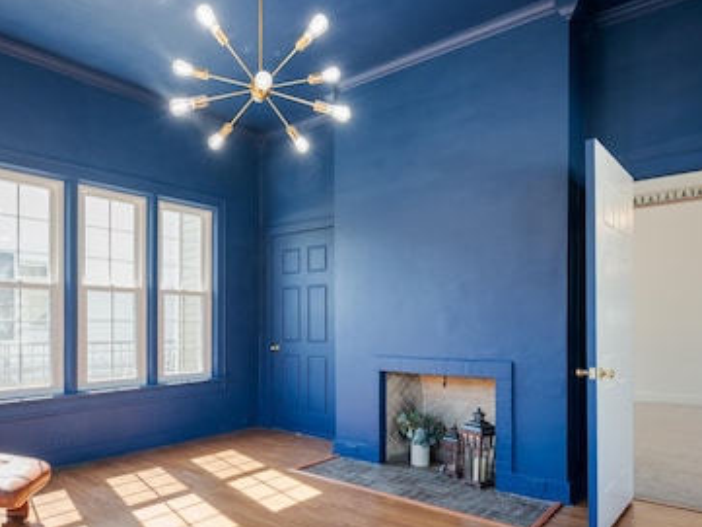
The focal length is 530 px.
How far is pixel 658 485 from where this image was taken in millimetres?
3836

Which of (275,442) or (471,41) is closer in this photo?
(471,41)

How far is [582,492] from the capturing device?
3545 millimetres

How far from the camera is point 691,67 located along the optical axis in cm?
360

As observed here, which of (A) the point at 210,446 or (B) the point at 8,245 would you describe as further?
(A) the point at 210,446

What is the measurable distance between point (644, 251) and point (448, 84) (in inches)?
228

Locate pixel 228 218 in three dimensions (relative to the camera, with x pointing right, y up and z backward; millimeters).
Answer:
(-1328, 455, -5693)

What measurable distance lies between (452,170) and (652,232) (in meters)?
5.67

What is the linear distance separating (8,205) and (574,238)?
424 centimetres

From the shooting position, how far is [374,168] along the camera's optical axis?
469 cm

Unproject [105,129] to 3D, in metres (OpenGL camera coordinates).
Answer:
(-2.17, 1.16, -4.71)

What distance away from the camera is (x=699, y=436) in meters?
5.46

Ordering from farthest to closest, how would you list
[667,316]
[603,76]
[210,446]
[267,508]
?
[667,316] > [210,446] > [603,76] > [267,508]

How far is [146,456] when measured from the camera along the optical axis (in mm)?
4460

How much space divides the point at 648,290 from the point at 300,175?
5883mm

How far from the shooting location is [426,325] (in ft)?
13.8

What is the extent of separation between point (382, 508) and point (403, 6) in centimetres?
339

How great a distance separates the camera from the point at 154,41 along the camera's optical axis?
416 centimetres

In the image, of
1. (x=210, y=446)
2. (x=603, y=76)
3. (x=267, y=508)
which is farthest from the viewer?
(x=210, y=446)

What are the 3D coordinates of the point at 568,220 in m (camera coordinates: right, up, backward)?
(1.44, 0.26, -3.66)

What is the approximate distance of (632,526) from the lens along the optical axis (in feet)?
10.1

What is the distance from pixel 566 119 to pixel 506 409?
6.59 ft
